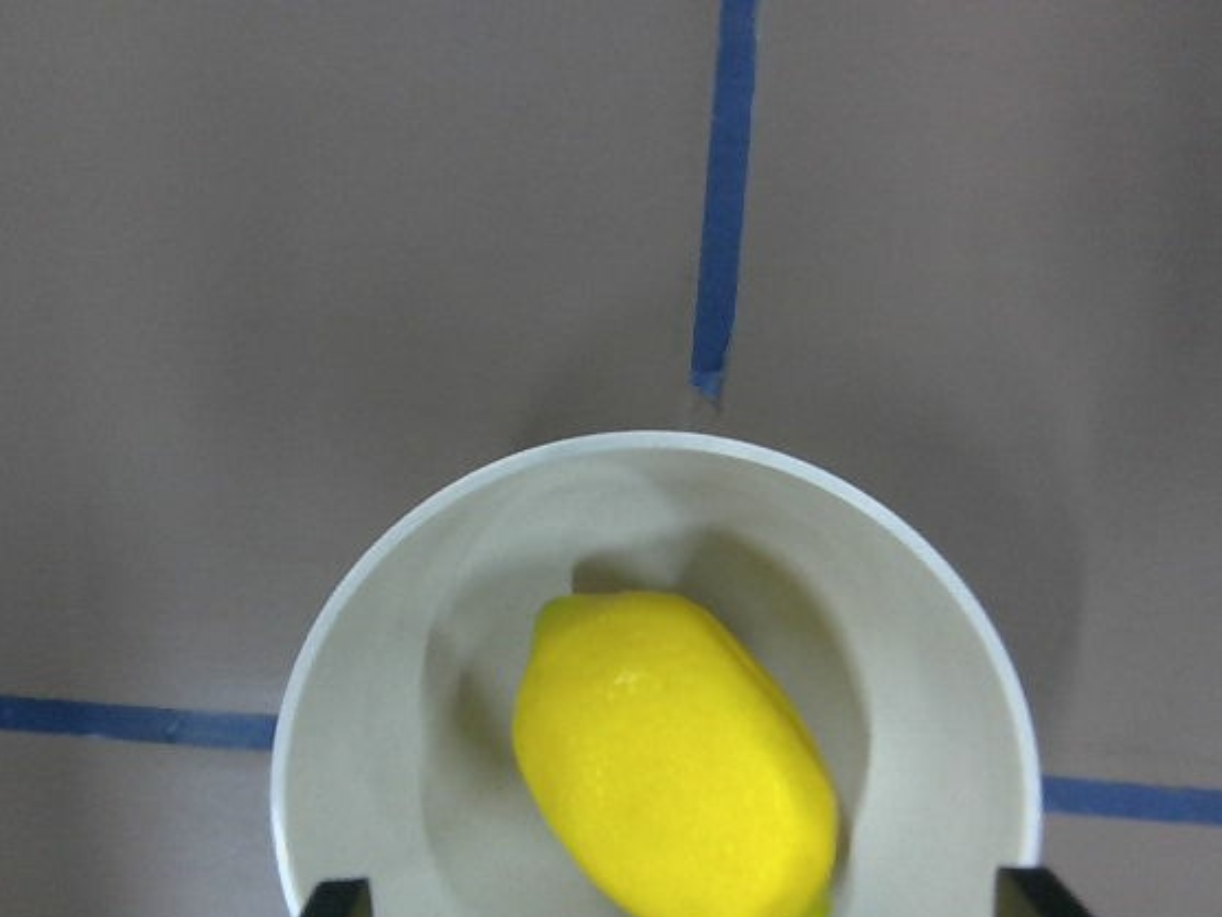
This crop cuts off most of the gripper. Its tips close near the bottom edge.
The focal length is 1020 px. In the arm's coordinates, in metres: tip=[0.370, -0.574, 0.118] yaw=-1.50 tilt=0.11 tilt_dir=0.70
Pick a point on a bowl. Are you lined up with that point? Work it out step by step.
Bowl: at (652, 453)
Going straight down, the gripper lands at: (676, 800)
Offset right in the picture ~ -0.003 m
Offset up in the picture ~ 0.070 m
Picture right, in the arm's axes = (cos(yaw), sin(yaw)) = (cos(-1.50), sin(-1.50)) = (0.071, -0.997)
Picture up, in the arm's axes = (-sin(yaw), cos(yaw)) = (0.997, 0.071)
Move = offset right * picture right + offset up * picture up = -0.003 * (0.071, -0.997) + 0.070 * (0.997, 0.071) = (0.070, 0.008) m
New position = tip + move = (0.370, -0.574) + (0.070, 0.008) = (0.440, -0.566) m
Distance to move = sqrt(0.070**2 + 0.008**2) = 0.070 m
Lined up (within 0.02 m)? 0.070 >= 0.02, so no
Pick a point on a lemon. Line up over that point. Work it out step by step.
Lemon: at (674, 766)
Going straight down, the gripper lands at: (676, 800)
Offset right in the picture ~ -0.001 m
Offset up in the picture ~ 0.007 m
Picture right, in the arm's axes = (cos(yaw), sin(yaw)) = (cos(-1.50), sin(-1.50)) = (0.071, -0.997)
Picture up, in the arm's axes = (-sin(yaw), cos(yaw)) = (0.997, 0.071)
Move = offset right * picture right + offset up * picture up = -0.001 * (0.071, -0.997) + 0.007 * (0.997, 0.071) = (0.007, 0.001) m
New position = tip + move = (0.370, -0.574) + (0.007, 0.001) = (0.377, -0.573) m
Distance to move = sqrt(0.007**2 + 0.001**2) = 0.007 m
Lined up before the move (within 0.02 m)? 0.007 < 0.02, so yes
